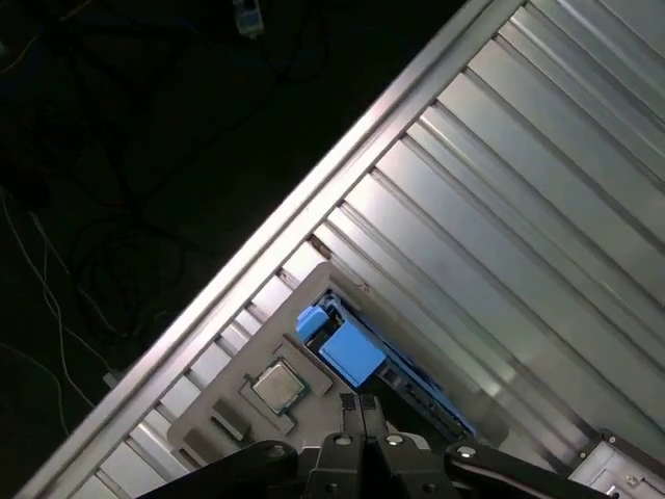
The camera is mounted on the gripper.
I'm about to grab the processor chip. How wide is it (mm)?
35 mm
